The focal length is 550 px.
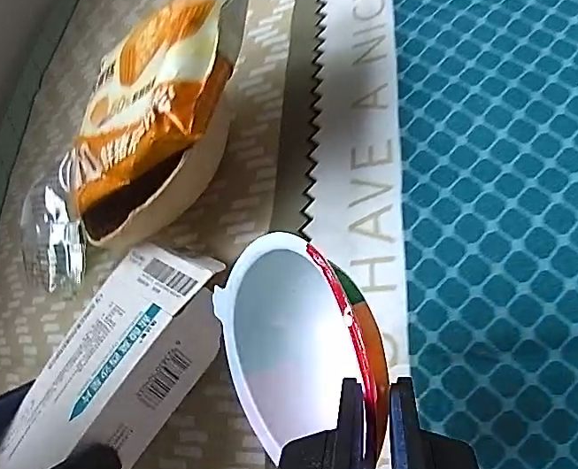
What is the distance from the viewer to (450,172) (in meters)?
0.211

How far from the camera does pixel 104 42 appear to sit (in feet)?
1.389

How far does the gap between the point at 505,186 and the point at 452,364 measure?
0.232 ft

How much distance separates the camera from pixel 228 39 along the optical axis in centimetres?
22.3

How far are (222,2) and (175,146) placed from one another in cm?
6.7

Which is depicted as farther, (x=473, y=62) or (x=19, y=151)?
(x=19, y=151)

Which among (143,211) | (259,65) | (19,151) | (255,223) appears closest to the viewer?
(143,211)

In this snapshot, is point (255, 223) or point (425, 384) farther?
point (255, 223)

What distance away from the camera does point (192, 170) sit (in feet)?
0.764

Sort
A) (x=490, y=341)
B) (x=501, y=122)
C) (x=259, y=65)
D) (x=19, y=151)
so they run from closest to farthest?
(x=490, y=341)
(x=501, y=122)
(x=259, y=65)
(x=19, y=151)

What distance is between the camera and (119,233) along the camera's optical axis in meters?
0.234

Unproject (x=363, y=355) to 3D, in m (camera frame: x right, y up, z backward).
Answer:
(0.015, -0.026, -0.113)

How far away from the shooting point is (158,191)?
226 millimetres

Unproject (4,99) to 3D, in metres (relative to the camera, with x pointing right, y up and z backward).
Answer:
(-0.327, 0.153, -0.548)

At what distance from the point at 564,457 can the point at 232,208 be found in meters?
0.185

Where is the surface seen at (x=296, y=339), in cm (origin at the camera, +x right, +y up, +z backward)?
(0.2, -2.9, -14.7)

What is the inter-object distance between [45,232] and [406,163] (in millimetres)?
200

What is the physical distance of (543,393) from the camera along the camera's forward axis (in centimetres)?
16.0

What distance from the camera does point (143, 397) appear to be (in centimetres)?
20.6

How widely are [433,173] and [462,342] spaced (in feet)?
0.234

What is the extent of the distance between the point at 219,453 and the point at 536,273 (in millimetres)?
148

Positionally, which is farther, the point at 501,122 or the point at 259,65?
the point at 259,65

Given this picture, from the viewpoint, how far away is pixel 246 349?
15.1 centimetres
